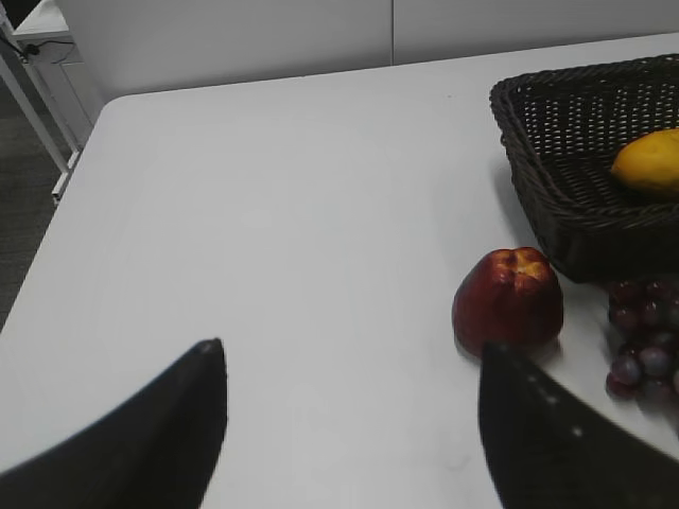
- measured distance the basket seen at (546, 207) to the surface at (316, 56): 16.7 in
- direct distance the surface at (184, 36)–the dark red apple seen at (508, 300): 20.8 in
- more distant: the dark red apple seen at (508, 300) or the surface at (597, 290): the surface at (597, 290)
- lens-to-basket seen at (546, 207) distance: 14.6 in
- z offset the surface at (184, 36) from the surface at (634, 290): 11.3 in
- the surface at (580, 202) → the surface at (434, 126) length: 7.4 in
